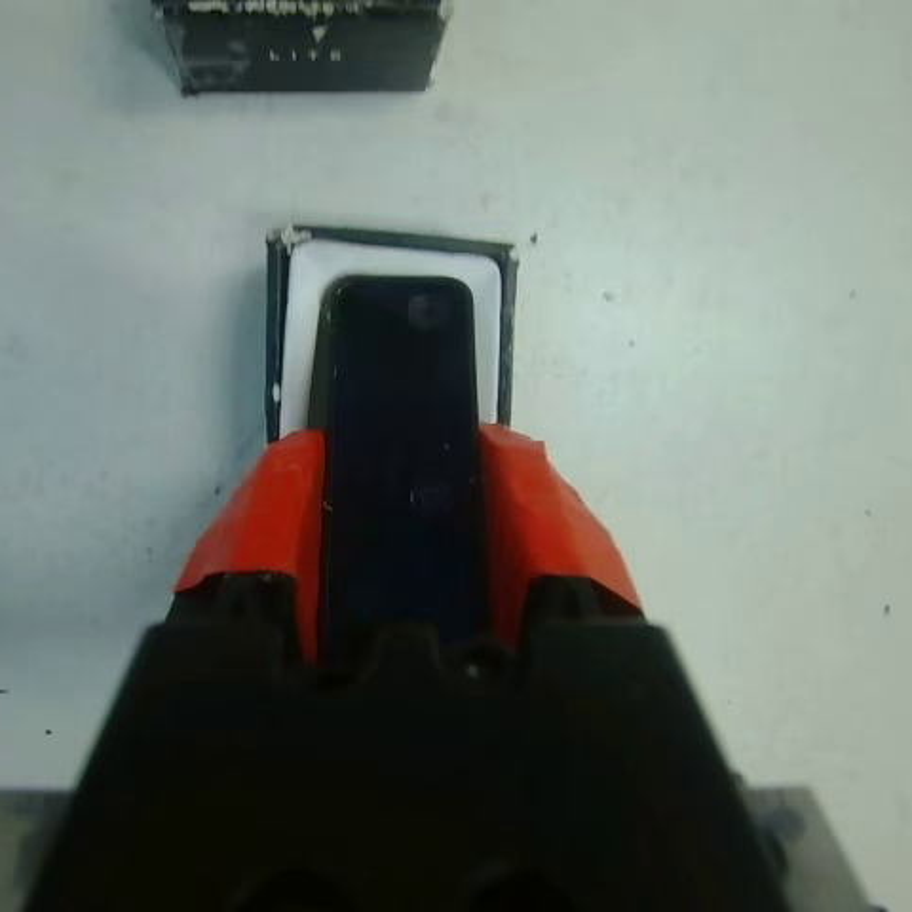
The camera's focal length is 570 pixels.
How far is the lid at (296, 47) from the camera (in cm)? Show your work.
True size: about 5.2 cm
Endpoints: (170, 47), (439, 47)
Apparent size = 439 - 170 = 269 px
Depth = focal length * true size / apparent size = 570 * 5.2 / 269 = 11.0 cm
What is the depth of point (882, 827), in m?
0.17
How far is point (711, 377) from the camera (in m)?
0.14
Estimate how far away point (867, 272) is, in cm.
14.8
